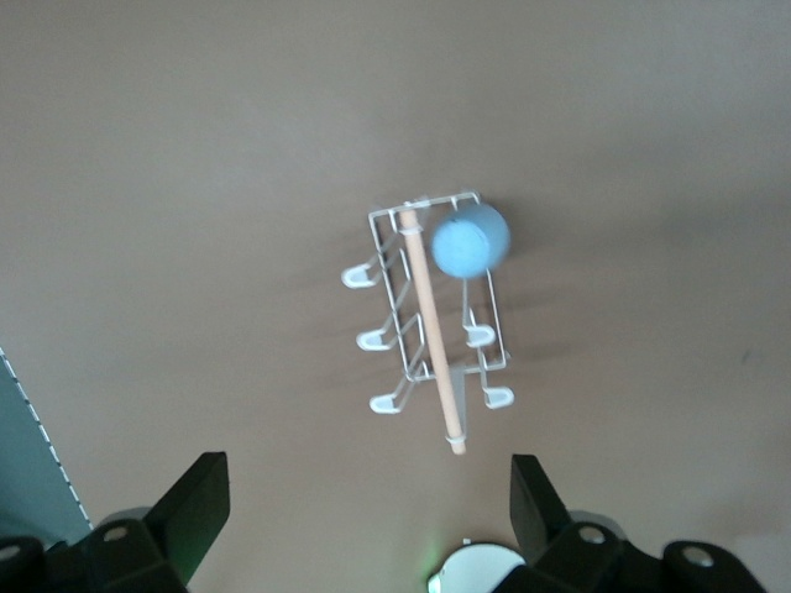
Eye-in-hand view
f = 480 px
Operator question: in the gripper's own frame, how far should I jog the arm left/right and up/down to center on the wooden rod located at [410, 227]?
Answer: 20 mm to the right; 104 mm up
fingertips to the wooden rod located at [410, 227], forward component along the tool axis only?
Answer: 268 mm
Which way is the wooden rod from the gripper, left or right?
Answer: right
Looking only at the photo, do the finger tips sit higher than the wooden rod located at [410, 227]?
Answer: no
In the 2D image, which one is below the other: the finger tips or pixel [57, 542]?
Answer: pixel [57, 542]
